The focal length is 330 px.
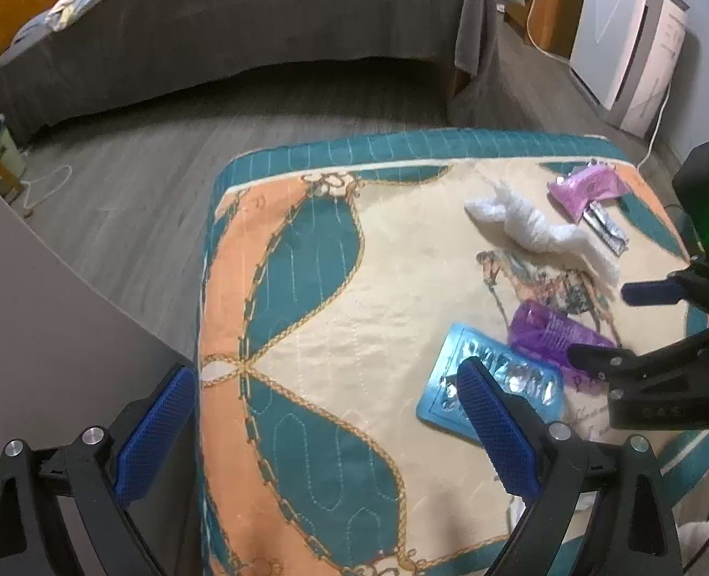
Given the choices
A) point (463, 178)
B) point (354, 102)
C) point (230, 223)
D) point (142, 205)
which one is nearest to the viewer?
point (230, 223)

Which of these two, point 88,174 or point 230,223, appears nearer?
point 230,223

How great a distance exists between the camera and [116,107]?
0.753 meters

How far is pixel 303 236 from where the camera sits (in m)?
0.251

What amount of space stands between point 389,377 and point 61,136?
1473 mm

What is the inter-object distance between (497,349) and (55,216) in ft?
3.328

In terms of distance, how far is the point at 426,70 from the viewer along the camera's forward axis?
84.4cm

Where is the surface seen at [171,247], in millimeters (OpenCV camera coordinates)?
(-336, -72, 536)

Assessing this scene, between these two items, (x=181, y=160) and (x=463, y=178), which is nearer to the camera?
(x=463, y=178)

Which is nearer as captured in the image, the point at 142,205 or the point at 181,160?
the point at 142,205

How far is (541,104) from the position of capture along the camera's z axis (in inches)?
30.69

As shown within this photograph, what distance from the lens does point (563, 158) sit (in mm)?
290

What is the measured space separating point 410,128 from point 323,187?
523mm

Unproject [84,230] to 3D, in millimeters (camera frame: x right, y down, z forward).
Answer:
(-627, -129, 571)

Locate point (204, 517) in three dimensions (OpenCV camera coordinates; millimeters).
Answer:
(-91, 149, 156)

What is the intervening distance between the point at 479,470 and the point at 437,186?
0.227 metres

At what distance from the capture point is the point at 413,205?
267 millimetres

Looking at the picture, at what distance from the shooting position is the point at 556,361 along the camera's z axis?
7.47 inches

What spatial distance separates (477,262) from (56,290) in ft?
0.933

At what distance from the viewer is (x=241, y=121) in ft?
2.345

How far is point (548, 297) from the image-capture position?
22.8cm

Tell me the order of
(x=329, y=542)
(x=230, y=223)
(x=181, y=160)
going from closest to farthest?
(x=329, y=542), (x=230, y=223), (x=181, y=160)

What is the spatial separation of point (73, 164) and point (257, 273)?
1.007 meters
